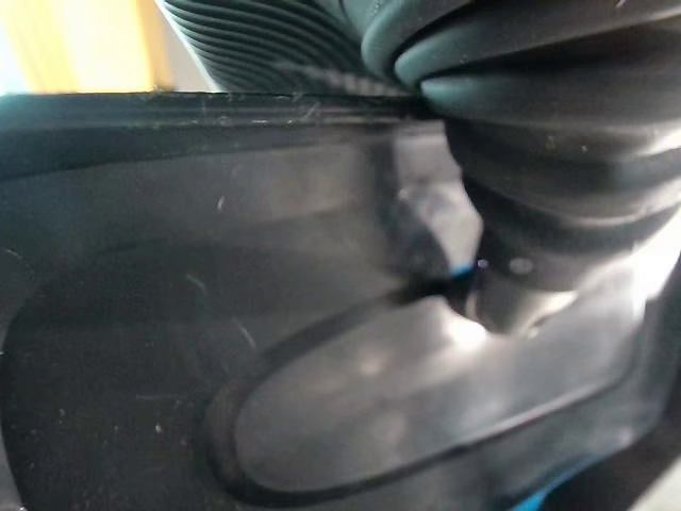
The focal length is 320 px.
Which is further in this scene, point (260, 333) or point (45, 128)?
point (260, 333)

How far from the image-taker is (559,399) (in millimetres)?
125

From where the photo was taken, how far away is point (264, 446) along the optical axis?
0.259ft

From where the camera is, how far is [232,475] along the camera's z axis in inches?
3.06

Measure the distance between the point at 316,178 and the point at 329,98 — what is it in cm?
1.6

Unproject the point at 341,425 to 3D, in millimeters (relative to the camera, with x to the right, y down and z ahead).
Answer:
(-3, 43, 86)

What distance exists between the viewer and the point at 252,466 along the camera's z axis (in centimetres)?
7.9

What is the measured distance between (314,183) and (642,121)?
0.053 metres

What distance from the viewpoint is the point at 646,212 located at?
4.8 cm

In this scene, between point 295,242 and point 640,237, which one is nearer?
point 640,237

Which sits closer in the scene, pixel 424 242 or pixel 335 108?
pixel 335 108

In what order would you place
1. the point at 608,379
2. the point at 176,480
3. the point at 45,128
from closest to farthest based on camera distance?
the point at 45,128
the point at 176,480
the point at 608,379

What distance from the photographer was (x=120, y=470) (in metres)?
0.068

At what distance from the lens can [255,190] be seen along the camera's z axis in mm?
66

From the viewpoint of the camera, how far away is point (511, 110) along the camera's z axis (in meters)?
0.048

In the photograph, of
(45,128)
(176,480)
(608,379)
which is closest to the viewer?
(45,128)

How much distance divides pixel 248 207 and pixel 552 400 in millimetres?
130

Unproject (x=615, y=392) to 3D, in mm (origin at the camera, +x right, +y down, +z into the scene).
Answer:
(111, 53, 136)

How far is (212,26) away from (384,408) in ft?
0.372

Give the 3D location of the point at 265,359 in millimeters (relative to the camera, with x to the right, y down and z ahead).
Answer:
(-20, 22, 75)

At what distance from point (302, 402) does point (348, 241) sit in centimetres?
4.2

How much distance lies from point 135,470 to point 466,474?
105mm

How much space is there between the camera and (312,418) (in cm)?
8.3
